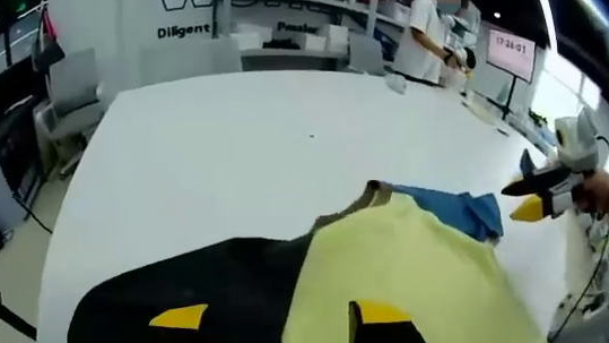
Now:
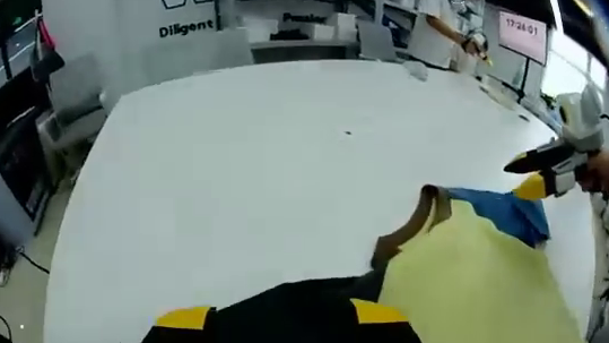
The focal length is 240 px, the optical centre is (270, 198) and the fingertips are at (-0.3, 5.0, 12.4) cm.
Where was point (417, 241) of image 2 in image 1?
[347, 219]
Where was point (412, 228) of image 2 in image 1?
[350, 210]
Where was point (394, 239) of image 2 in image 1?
[332, 218]
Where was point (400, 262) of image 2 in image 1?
[326, 232]
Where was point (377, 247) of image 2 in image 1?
[316, 223]
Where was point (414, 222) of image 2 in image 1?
[353, 207]
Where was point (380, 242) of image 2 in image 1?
[319, 219]
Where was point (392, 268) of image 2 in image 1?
[318, 237]
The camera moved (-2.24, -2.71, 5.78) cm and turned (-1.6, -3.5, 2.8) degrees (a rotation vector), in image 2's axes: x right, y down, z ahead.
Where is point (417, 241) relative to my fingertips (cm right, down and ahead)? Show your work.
Match in image 1: (347, 219)
Lens distortion: too large to triangulate
Depth by eye ≈ 20.9 cm
Right of the camera ≈ 15.0 cm
Down from the camera ≈ 4.4 cm
From the fingertips = (right, down, depth) − fingertips = (15.0, 4.4, 20.9) − (-0.3, 5.0, 12.4) = (15.3, -0.6, 8.5) cm
Would closing now pinch that exact spot? no
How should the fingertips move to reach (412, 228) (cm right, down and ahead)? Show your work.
Match in image 1: (350, 210)
Lens distortion: too large to triangulate
Depth by eye ≈ 23.3 cm
Right of the camera ≈ 15.9 cm
Down from the camera ≈ 3.4 cm
From the fingertips = (right, down, depth) − fingertips = (15.9, 3.4, 23.3) − (-0.3, 5.0, 12.4) = (16.2, -1.6, 10.9) cm
Would closing now pinch that exact spot? no
